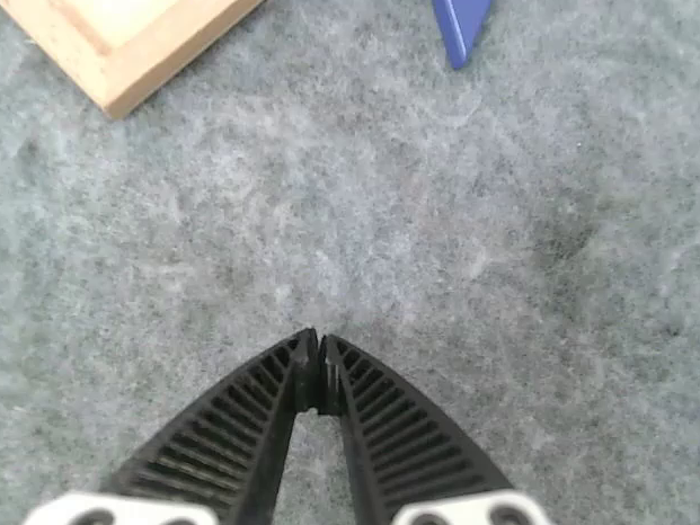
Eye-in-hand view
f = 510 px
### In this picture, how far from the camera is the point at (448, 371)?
The camera is 13.9 cm from the point at (448, 371).

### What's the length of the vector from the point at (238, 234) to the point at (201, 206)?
Somewhere around 1.2 cm.

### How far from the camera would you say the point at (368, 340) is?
Roughly 13.7 cm from the viewpoint.

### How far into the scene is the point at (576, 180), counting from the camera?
Somewhere near 14.9 cm.

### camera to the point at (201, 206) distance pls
Roughly 13.4 cm.

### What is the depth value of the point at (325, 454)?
It's about 13.3 cm away.

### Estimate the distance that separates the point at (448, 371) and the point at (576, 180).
~6.6 cm

